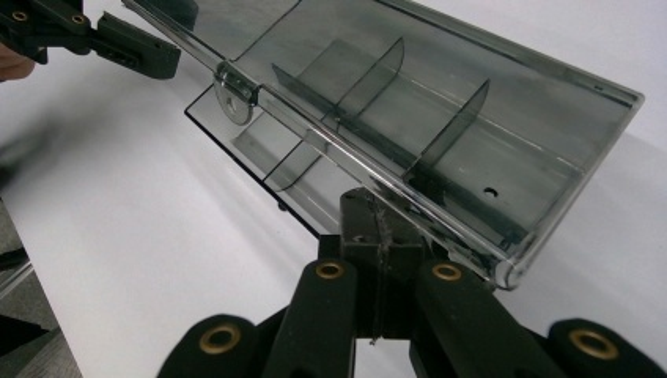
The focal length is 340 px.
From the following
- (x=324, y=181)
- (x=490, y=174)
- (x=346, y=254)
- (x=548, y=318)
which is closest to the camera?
(x=346, y=254)

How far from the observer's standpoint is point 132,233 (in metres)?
0.232

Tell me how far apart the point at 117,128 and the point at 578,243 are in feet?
1.067

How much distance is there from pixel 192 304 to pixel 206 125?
10.8 centimetres

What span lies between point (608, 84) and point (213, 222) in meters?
0.216

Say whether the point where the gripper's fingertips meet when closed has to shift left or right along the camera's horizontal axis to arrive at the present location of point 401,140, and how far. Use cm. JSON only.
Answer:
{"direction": "right", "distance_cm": 3.2}

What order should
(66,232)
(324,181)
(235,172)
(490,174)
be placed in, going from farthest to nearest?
(66,232) → (235,172) → (324,181) → (490,174)

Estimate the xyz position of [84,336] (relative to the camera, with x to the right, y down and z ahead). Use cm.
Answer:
(-15.4, 9.1, 21.0)

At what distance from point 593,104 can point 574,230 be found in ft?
0.195

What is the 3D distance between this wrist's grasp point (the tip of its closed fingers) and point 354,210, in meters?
0.021

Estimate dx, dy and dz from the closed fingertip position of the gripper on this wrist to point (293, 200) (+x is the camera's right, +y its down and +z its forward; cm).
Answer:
(-3.3, 0.1, 9.4)

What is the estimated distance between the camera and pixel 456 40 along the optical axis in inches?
6.77

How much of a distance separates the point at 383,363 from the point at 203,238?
0.129 metres

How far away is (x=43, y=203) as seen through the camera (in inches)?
10.55

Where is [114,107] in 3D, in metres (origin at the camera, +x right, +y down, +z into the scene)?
(-0.188, -0.070, 0.292)

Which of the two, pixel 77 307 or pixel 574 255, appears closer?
pixel 574 255

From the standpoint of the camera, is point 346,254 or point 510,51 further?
point 510,51

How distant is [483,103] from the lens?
0.199m

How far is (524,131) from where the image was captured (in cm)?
18.8

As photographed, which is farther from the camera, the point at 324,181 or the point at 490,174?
the point at 324,181

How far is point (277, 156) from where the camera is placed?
22.3cm

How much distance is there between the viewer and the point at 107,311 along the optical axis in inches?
8.40

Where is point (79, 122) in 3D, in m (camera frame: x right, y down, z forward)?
(-0.222, -0.058, 0.297)

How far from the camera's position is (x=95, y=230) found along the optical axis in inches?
9.52

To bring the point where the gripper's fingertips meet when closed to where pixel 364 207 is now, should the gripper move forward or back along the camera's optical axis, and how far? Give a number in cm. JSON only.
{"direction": "back", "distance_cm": 1.9}

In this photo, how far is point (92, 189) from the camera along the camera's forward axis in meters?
0.259

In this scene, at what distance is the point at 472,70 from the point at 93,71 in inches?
13.19
